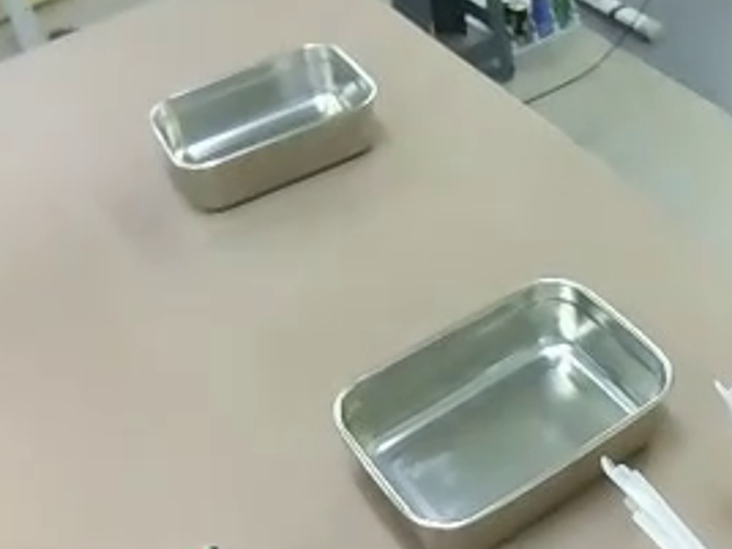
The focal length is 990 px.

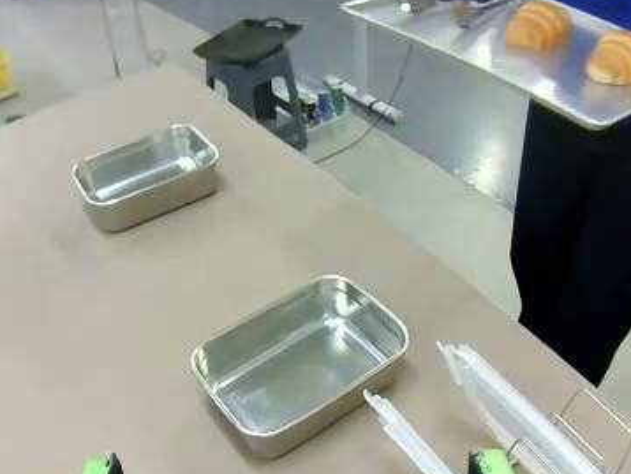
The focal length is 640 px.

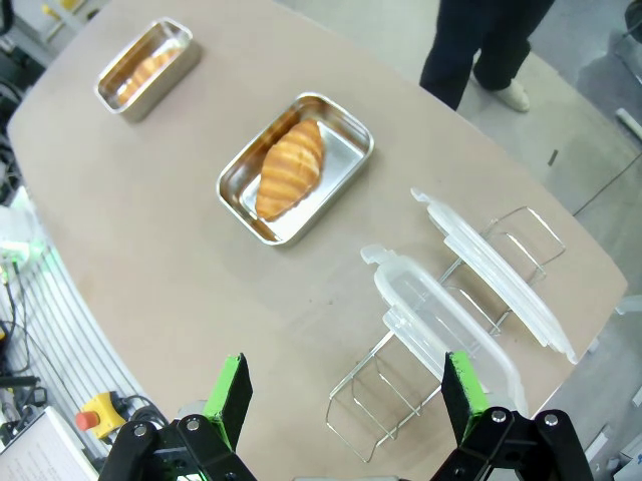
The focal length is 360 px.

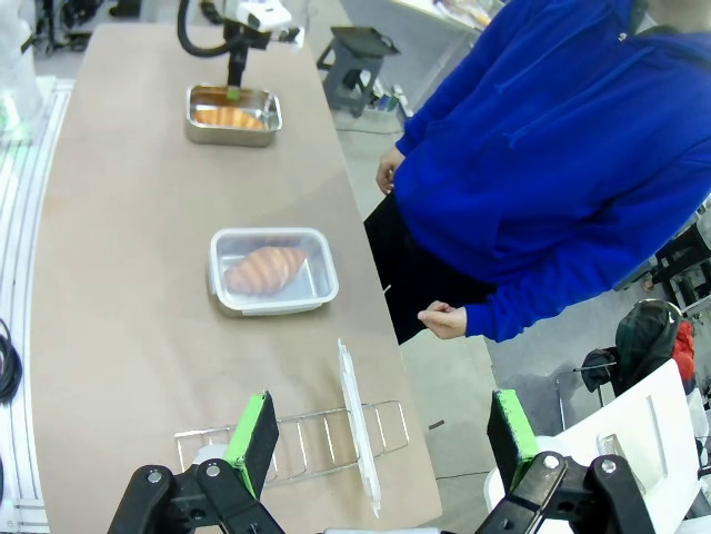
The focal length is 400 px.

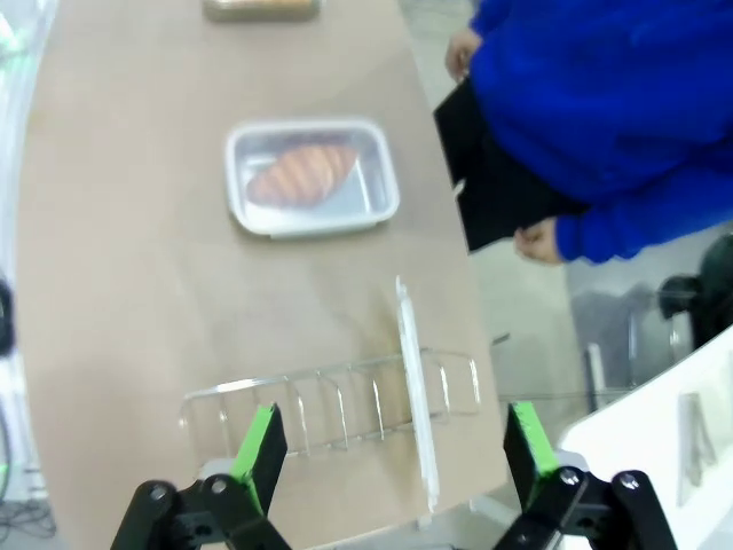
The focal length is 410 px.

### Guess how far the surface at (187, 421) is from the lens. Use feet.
It's about 1.4 feet away.

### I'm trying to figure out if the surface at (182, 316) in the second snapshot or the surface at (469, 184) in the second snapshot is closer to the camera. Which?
The surface at (182, 316) in the second snapshot, it seems.

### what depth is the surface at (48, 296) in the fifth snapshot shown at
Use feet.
Estimated at 1.3 feet.

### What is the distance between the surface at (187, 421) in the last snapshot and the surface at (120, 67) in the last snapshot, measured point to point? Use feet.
Best guess: 1.6 feet.

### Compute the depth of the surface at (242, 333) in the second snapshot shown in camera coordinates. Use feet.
That's 2.0 feet.

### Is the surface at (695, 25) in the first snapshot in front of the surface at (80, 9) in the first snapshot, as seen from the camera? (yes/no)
Yes

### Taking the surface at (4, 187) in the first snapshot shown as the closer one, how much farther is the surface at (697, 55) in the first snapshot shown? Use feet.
5.3 feet.

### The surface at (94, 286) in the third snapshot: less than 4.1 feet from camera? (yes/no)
Yes

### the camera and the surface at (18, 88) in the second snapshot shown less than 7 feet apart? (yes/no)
No

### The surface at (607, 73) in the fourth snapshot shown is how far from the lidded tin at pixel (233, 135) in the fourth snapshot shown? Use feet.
Looks like 2.1 feet.

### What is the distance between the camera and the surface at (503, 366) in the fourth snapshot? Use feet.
The camera is 6.5 feet from the surface at (503, 366) in the fourth snapshot.

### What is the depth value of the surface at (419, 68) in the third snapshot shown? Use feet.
The depth is 4.8 feet.

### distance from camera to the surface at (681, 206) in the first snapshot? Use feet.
About 6.9 feet.

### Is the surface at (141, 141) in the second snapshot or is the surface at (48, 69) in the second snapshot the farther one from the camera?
I'd go with the surface at (48, 69) in the second snapshot.

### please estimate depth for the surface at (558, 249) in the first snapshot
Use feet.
Somewhere near 2.4 feet.

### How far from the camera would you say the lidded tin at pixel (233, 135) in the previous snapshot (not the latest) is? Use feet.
It's about 2.3 feet away.

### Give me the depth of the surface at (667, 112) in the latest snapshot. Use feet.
It's roughly 1.1 feet from the lens.

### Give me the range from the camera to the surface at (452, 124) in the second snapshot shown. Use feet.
Approximately 9.0 feet.

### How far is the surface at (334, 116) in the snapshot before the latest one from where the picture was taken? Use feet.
Looks like 7.7 feet.

